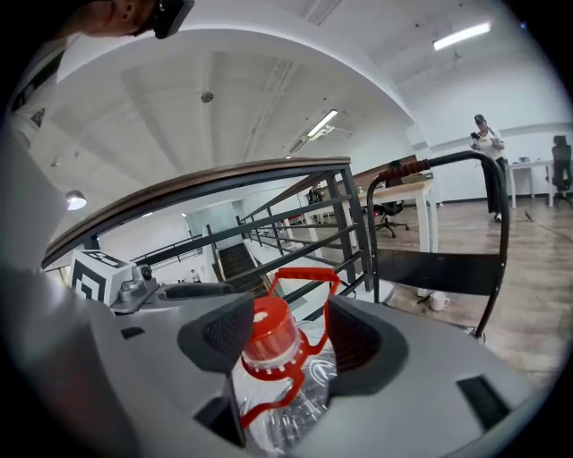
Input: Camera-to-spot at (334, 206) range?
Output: 0.90m
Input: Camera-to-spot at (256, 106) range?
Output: 2.61m
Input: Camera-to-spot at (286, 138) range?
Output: 4.33m
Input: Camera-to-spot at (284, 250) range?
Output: 2.26m
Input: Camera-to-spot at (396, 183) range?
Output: 1.44m
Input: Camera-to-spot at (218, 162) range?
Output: 4.82m
